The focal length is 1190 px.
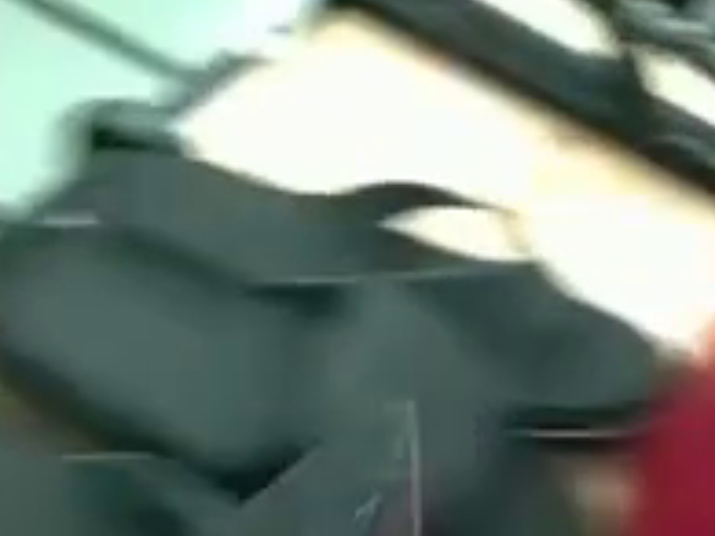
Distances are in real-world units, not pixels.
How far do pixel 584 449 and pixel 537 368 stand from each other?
0.04 m

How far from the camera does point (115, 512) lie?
1.373ft

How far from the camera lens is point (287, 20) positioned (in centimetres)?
71.9

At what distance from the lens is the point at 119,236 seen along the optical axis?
1.736 ft

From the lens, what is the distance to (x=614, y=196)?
2.370 ft

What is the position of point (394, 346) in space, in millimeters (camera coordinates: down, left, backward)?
(30, -16, -460)

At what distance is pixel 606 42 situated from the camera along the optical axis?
0.74 m

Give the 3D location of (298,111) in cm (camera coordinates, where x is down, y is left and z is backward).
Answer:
(-8.8, 3.1, -67.8)

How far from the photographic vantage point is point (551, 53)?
31.23 inches

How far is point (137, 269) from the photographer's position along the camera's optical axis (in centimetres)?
50.8

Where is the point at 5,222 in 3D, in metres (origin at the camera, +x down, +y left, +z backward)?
(-0.020, 0.151, -0.535)

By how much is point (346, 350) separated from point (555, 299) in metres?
0.15

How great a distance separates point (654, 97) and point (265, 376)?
388 millimetres

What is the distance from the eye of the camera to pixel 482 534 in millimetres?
445

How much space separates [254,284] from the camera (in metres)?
0.52
